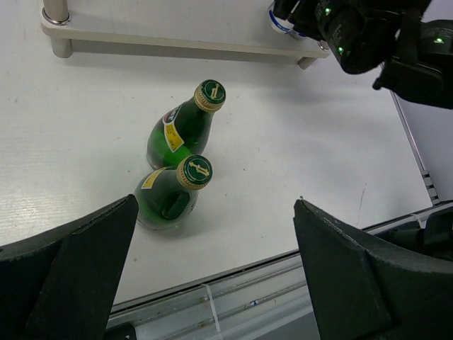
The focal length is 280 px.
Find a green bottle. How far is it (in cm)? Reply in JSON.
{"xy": [180, 134], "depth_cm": 29.9}
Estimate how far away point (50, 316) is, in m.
0.08
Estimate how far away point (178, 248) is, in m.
0.38
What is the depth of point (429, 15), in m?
0.70
